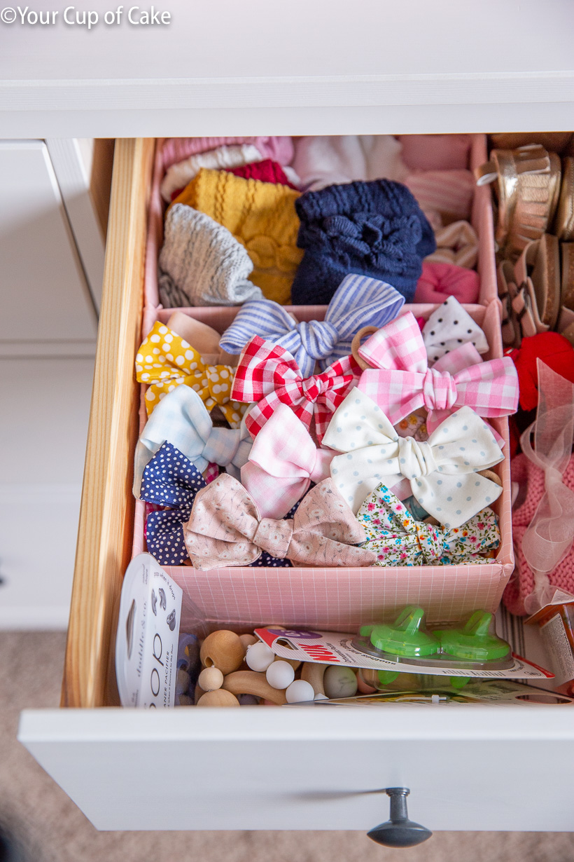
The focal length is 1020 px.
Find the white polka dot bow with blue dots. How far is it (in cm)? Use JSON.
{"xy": [414, 460], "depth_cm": 60.5}
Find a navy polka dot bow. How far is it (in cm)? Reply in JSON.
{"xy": [178, 503], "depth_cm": 60.2}
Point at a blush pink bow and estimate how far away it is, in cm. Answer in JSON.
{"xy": [288, 539], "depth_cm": 58.3}
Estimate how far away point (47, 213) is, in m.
0.642
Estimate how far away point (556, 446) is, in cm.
62.0
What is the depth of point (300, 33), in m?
0.546
